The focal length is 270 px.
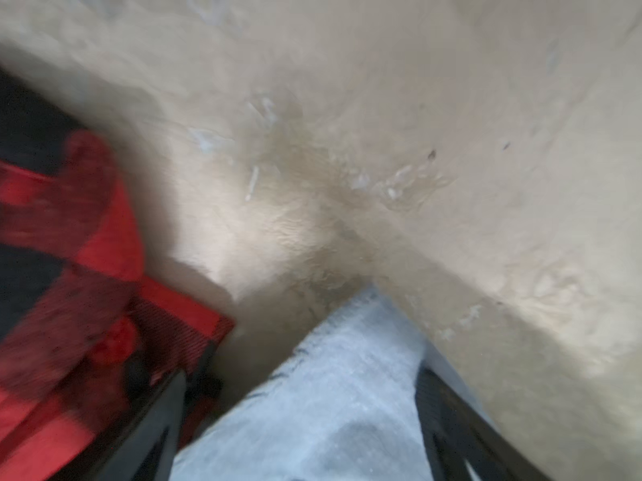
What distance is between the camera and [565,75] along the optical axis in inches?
3.65

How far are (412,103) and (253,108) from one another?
0.174 ft

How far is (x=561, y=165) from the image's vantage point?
0.102 m

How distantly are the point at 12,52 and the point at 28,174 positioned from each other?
0.140ft

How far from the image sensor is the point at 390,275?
111 mm

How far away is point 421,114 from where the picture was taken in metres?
0.093

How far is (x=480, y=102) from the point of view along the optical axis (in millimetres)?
93

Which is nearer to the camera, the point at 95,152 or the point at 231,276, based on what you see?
the point at 95,152

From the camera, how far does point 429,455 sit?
0.096m

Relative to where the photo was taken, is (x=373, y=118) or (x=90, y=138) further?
(x=373, y=118)

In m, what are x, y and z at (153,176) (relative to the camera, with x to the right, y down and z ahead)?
(-0.060, -0.021, 0.091)

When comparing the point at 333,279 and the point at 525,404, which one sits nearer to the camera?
the point at 333,279

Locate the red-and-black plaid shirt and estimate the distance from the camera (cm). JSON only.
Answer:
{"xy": [34, 271], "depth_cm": 6.4}

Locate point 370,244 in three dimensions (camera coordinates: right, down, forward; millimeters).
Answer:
(19, 1, 106)

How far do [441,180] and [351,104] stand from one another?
0.041 meters

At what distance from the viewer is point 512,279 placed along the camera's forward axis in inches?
4.54

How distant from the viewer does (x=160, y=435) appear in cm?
7.3

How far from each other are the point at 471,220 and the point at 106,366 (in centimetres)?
13.3
